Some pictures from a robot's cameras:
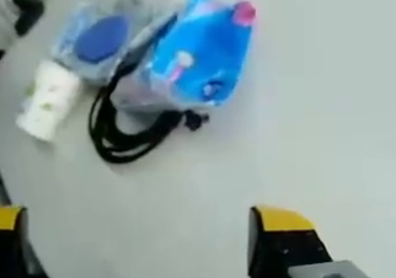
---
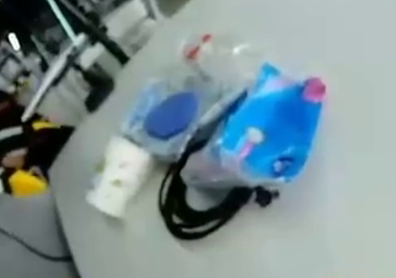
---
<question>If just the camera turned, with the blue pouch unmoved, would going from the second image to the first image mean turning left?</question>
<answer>no</answer>
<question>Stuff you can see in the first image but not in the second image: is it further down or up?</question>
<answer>down</answer>
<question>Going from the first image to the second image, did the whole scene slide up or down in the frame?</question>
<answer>down</answer>
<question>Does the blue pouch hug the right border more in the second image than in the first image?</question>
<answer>yes</answer>
